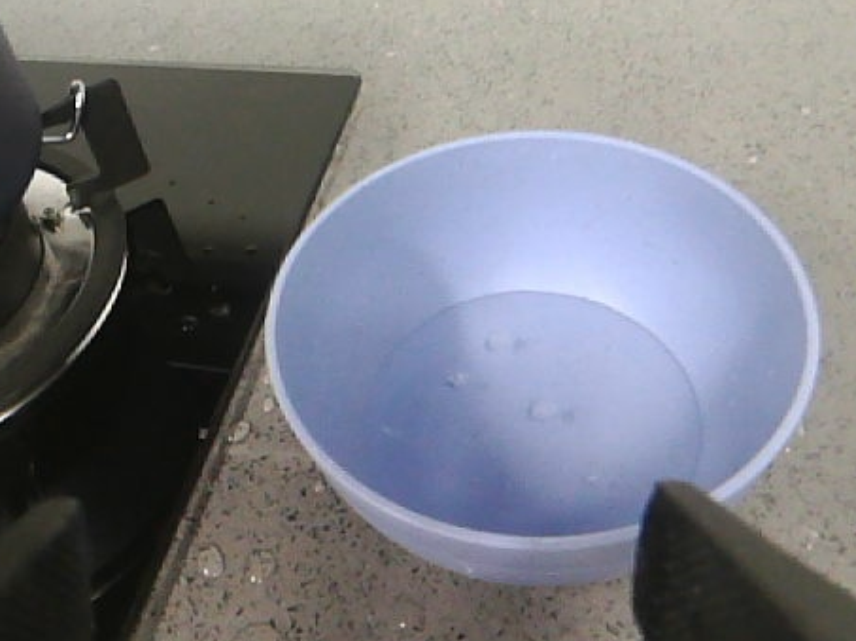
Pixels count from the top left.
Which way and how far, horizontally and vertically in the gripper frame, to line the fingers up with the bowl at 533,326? Shift 6.1cm right and 5.1cm down.
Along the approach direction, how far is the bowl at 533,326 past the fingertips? Roughly 20.6cm ahead of the tips.
